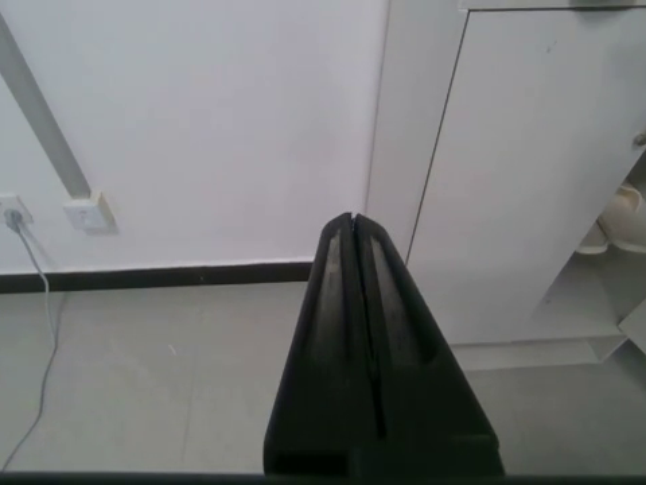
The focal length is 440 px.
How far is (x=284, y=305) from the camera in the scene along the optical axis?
3.743ft

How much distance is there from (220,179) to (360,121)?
31.4 cm

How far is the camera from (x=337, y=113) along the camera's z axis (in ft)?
2.74

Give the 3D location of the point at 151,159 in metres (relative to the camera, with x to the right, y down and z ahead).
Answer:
(-0.346, -0.165, 0.866)

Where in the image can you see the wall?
[158,109]

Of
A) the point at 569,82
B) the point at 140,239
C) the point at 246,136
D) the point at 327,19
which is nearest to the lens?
the point at 569,82

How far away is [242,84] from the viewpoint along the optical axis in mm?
777

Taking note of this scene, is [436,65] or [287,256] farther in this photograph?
[287,256]

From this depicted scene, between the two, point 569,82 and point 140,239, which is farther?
point 140,239

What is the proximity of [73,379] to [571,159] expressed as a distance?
42.75 inches

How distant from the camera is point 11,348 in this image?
1026 millimetres

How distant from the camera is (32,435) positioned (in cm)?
91.3

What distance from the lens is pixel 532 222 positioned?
657 mm

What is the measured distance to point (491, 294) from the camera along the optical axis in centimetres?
79.5

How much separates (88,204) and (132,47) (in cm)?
35.0

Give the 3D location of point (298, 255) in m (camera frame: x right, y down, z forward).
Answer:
(-0.068, 0.034, 1.119)

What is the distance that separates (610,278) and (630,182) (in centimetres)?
22.0

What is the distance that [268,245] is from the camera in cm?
108.3
